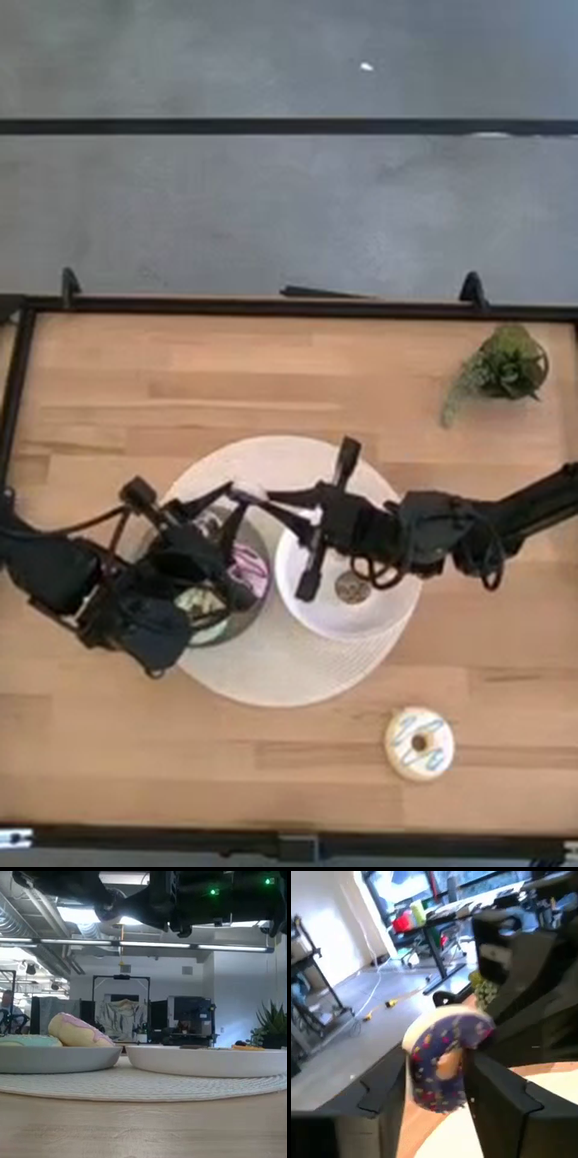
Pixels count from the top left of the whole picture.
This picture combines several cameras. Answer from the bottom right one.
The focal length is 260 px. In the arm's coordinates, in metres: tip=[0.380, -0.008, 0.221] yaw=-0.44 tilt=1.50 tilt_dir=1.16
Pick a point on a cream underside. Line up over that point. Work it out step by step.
Cream underside: at (420, 1028)
Where the gripper would land: (436, 1062)
Gap right in the image ≈ -0.001 m
Gap up in the image ≈ 0.000 m
Image right, in the arm's axes = (cos(yaw), sin(yaw)) = (cos(-0.44), sin(-0.44)) = (0.905, -0.426)
Image up, in the arm's axes = (-sin(yaw), cos(yaw)) = (0.426, 0.905)
Move = gap right * image right + gap up * image up = -0.001 * (0.905, -0.426) + 0.000 * (0.426, 0.905) = (-0.001, 0.000) m
New position = tip + move = (0.380, -0.008) + (-0.001, 0.000) = (0.379, -0.008) m
Distance to move = sqrt((-0.001)^2 + 0.000^2) = 0.001 m
Already lined up (within 0.02 m)? 0.001 < 0.02, so yes
